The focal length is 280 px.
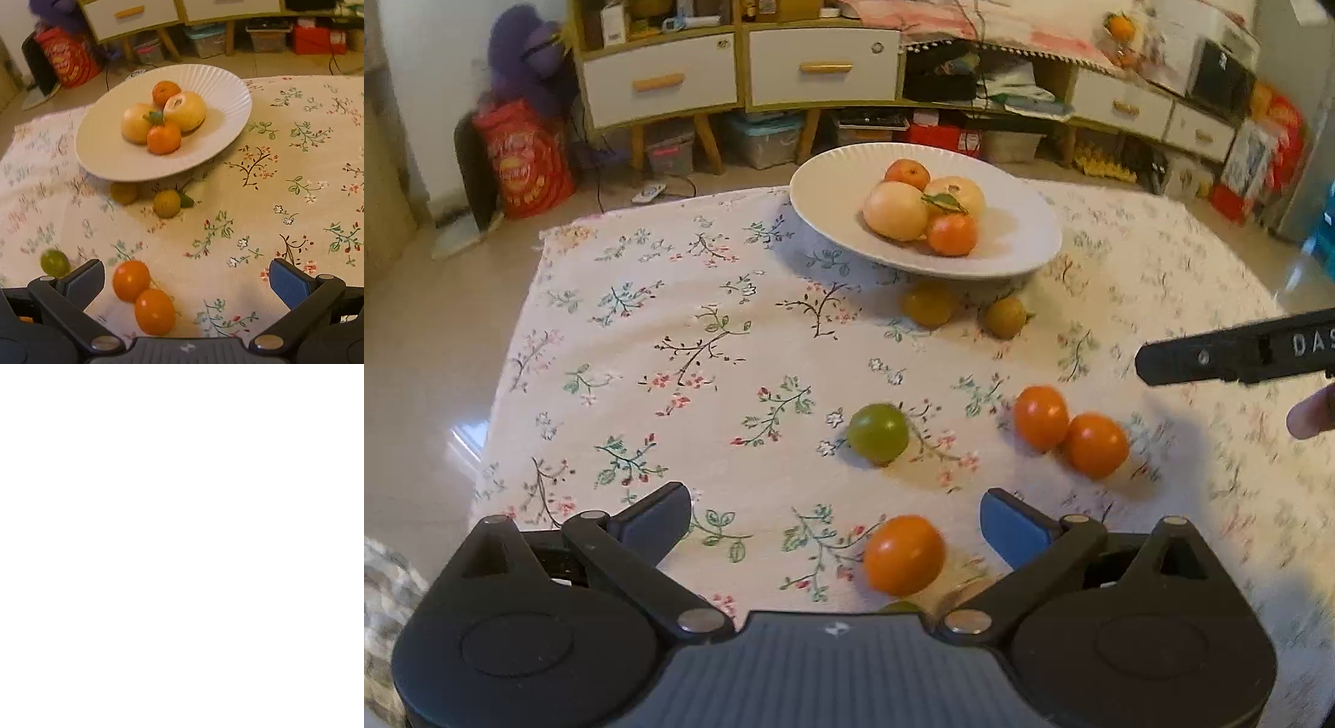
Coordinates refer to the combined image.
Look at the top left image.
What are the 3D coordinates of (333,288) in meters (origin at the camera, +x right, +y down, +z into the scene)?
(0.050, 0.034, 0.076)

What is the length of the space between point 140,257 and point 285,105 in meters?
0.248

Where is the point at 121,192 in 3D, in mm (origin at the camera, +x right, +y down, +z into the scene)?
(-62, 11, 280)

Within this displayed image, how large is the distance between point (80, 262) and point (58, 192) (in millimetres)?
113

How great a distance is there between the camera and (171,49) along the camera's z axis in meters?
1.103

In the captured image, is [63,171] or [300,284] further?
[63,171]

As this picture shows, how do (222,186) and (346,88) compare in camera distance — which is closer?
(222,186)

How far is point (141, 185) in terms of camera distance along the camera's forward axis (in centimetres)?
29.8

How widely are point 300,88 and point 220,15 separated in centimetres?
77.5

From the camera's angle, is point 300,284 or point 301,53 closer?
point 300,284

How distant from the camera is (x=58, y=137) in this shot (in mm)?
403

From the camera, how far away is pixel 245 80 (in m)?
0.373

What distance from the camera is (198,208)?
26.2 cm

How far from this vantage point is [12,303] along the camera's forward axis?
72 mm

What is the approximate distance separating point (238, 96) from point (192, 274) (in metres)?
0.201

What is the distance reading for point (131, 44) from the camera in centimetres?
111.3

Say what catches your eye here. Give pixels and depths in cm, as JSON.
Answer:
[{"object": "green fruit", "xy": [54, 263], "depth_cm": 24.0}, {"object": "white ribbed plate", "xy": [99, 154], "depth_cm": 30.4}]

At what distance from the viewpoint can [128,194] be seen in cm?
27.9
